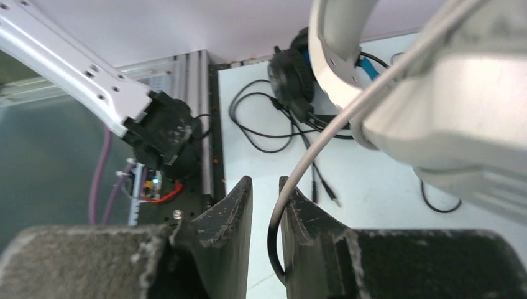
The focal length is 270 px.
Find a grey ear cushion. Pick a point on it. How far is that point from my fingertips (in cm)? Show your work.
Where the fingertips would meet: at (264, 182), depth ≈ 14.9 cm
Grey ear cushion: at (297, 58), depth ≈ 42.7 cm
Forward = object depth - fingertip depth = 42.7 - 14.9 = 27.8 cm
Right of the fingertips ≈ 5.1 cm
Down from the fingertips ≈ -16.3 cm
Total distance = √(forward² + right² + down²) = √(27.8² + 5.1² + (-16.3)²) = 32.6 cm
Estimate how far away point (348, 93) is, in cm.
12.2
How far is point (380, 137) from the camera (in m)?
0.103
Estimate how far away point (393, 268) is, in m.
0.031
